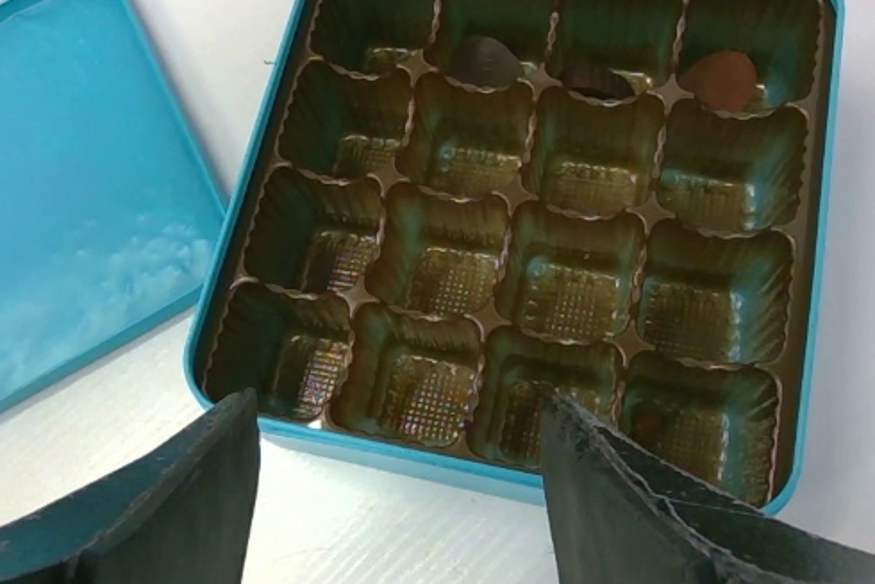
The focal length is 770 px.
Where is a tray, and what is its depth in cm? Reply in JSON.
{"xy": [511, 245], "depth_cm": 27.0}
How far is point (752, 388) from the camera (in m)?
0.233
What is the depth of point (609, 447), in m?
0.110
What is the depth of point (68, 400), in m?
0.310
